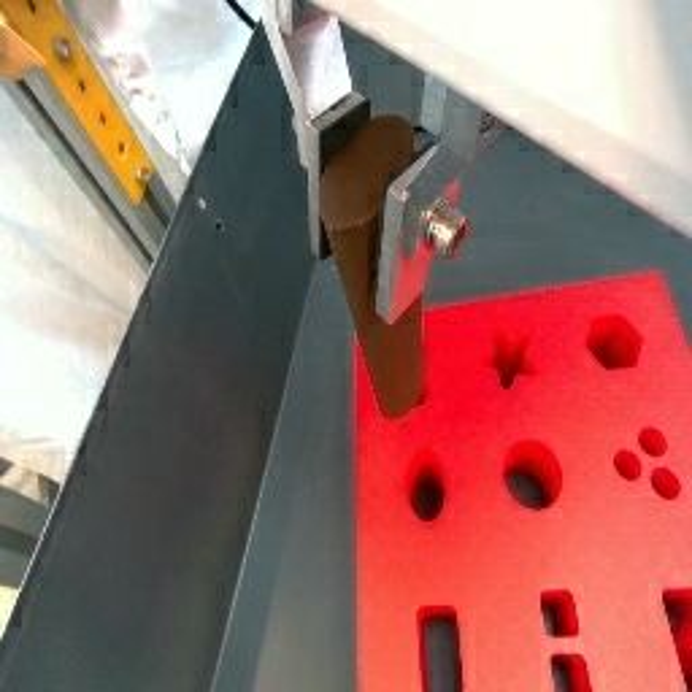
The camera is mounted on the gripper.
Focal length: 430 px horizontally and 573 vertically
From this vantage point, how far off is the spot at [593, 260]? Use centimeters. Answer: approx. 37.7 cm
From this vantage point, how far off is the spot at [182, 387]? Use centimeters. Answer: approx. 31.0 cm
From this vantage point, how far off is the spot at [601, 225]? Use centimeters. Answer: approx. 38.9 cm
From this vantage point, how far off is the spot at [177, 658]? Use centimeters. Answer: approx. 29.5 cm
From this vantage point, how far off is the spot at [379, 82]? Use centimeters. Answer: approx. 49.2 cm
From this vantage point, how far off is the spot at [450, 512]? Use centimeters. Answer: approx. 27.7 cm
